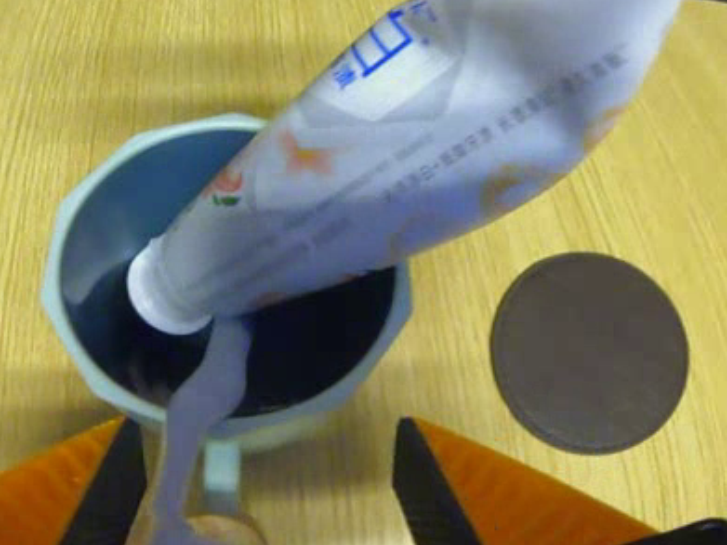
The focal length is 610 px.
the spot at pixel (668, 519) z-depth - 23 centimetres
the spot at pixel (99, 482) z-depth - 11 centimetres
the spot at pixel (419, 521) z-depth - 13 centimetres
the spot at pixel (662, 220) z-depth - 29 centimetres
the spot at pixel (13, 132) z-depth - 24 centimetres
